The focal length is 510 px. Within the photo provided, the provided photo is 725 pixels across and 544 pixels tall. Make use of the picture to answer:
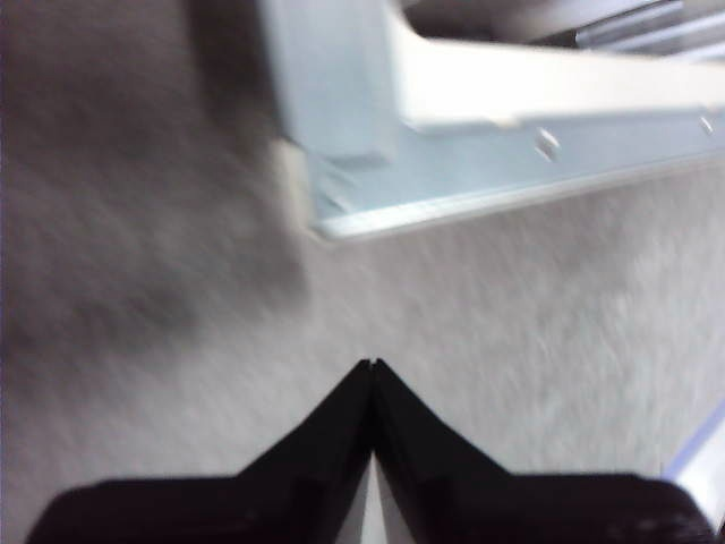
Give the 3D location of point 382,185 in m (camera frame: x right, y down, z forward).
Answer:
(0.003, -0.019, 0.114)

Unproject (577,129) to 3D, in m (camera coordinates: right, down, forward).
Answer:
(0.065, -0.045, 0.162)

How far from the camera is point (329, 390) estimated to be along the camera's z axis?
171 mm

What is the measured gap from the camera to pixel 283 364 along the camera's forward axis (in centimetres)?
15.9

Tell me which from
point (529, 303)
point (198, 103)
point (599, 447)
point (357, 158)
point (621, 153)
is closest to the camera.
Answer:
point (357, 158)

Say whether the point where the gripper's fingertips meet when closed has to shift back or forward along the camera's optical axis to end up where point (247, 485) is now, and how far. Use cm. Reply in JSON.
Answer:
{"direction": "back", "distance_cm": 6.6}

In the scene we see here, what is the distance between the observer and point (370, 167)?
112 mm

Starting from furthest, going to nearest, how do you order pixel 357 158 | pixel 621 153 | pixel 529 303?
pixel 529 303
pixel 621 153
pixel 357 158

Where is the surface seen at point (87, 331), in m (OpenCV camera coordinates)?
(-0.068, 0.014, 0.125)

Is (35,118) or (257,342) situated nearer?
(35,118)

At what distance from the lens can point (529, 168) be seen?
0.147 m

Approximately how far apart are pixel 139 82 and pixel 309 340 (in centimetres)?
8.7

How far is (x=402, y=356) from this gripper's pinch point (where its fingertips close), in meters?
0.069

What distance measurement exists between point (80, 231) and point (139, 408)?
4.7cm

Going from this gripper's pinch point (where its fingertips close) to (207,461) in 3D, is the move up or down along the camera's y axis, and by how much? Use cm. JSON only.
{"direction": "down", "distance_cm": 2.4}

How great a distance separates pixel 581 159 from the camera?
164 millimetres

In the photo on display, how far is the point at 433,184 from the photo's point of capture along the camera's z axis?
4.87 inches

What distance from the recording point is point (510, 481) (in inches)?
2.21

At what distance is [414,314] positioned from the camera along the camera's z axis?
0.632 ft

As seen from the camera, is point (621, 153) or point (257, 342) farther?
point (621, 153)

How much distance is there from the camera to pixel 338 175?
0.108 m

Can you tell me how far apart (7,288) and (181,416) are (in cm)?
5.3

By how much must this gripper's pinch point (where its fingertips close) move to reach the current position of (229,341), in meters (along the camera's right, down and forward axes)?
(-0.042, -0.010, 0.024)

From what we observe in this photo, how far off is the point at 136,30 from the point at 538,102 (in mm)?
109

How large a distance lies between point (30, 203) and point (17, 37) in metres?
0.036

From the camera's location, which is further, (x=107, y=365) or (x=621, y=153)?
(x=621, y=153)

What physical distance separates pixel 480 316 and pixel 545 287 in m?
0.048
